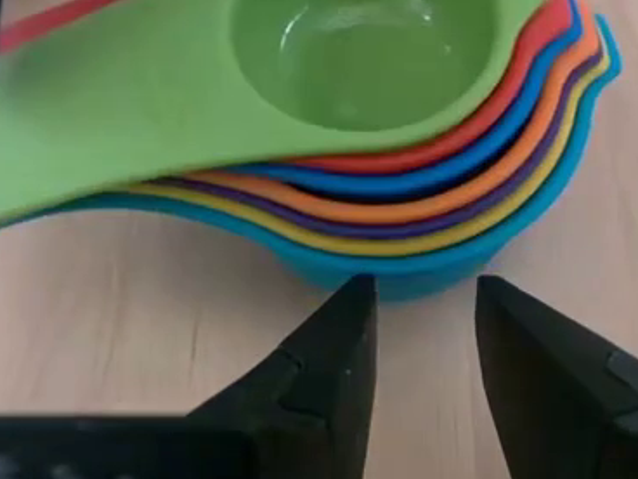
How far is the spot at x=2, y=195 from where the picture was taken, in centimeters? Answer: 10.1 centimeters
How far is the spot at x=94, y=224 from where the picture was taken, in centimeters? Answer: 16.9 centimeters
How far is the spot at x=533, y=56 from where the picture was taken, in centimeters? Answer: 9.6 centimeters
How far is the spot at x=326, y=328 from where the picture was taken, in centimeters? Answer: 8.1 centimeters
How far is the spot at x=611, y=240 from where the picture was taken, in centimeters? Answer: 14.8 centimeters
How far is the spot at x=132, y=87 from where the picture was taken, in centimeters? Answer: 10.3 centimeters
